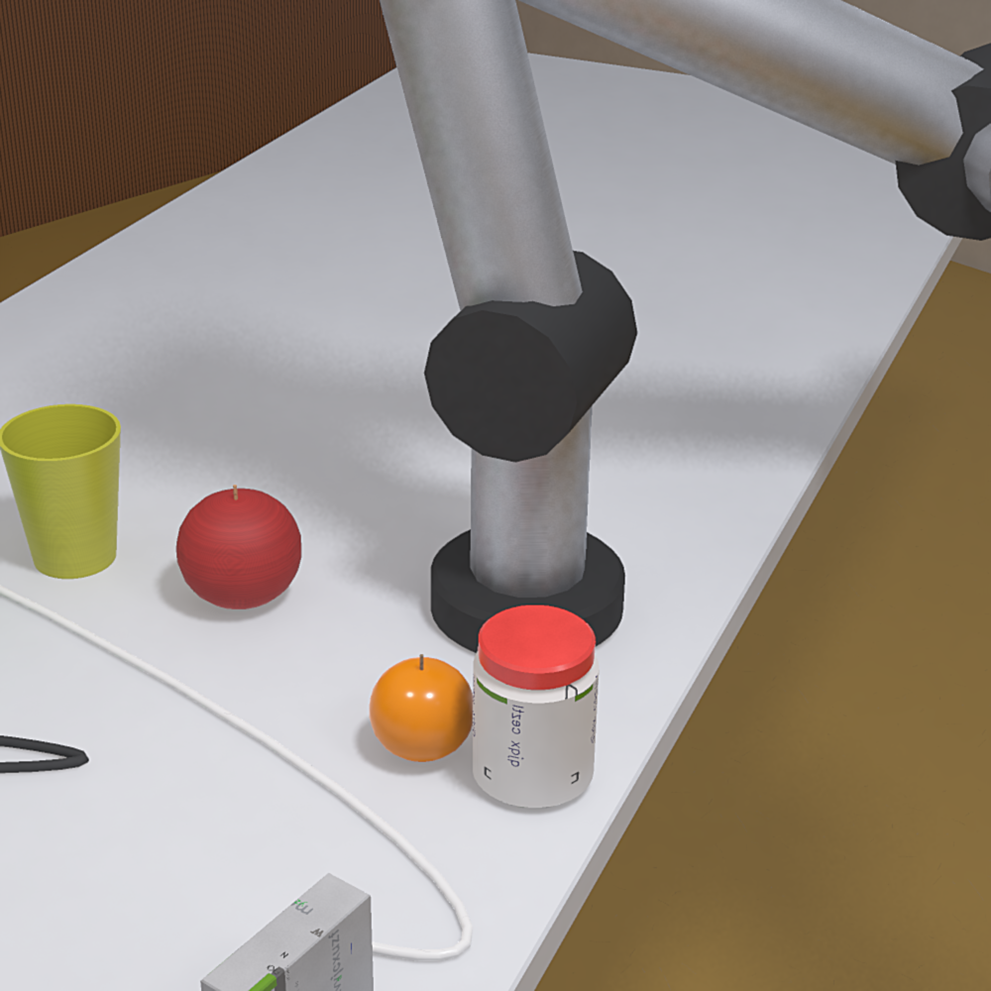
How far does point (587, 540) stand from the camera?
1207 millimetres

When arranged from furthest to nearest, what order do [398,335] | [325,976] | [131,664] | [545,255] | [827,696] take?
[827,696]
[398,335]
[131,664]
[545,255]
[325,976]

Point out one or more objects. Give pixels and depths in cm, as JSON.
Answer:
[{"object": "cup", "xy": [67, 488], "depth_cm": 117.7}]

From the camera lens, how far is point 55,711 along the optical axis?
3.588ft

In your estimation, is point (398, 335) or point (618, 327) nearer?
point (618, 327)

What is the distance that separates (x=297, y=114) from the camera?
4607 mm

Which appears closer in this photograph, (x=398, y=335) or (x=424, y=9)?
(x=424, y=9)

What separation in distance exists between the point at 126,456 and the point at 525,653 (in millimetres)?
509

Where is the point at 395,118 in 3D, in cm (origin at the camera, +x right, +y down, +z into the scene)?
(-11.7, -44.2, 208.4)

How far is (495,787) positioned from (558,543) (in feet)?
0.603

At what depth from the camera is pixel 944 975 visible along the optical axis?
2127mm

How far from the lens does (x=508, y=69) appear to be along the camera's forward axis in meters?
1.003

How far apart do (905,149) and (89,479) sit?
0.567m

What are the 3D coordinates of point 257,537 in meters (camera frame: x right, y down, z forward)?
(-0.154, 0.027, 1.150)

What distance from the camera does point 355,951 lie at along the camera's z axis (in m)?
0.861

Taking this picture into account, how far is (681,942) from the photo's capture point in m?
2.169

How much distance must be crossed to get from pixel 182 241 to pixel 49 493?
625 mm

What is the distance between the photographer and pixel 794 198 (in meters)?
1.873
